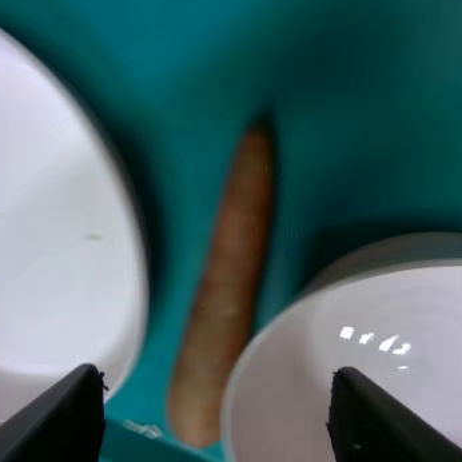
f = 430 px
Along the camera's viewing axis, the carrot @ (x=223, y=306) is 144 millimeters out.
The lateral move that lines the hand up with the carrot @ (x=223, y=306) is 3 millimeters right.
